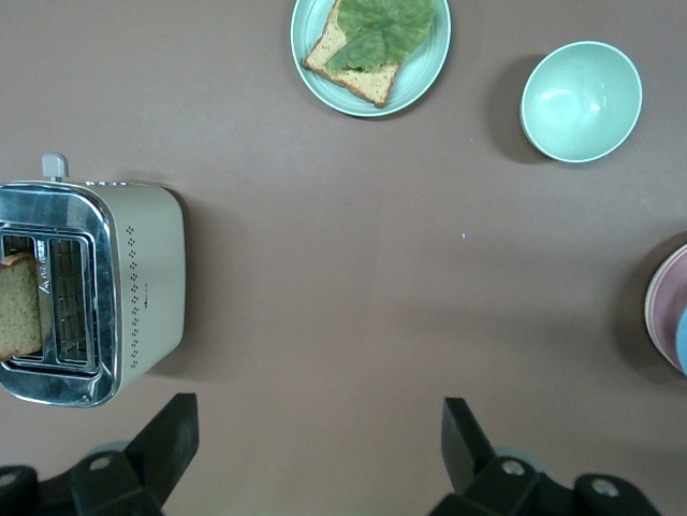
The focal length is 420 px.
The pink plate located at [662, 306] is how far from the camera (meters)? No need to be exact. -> 0.53 meters
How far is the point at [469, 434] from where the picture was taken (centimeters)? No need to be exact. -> 12 centimeters
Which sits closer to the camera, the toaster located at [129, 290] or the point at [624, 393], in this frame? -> the toaster located at [129, 290]
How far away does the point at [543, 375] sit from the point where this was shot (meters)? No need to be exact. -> 0.59 meters
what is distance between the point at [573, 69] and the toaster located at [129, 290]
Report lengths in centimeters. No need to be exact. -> 58 centimeters
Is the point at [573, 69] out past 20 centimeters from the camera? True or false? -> true
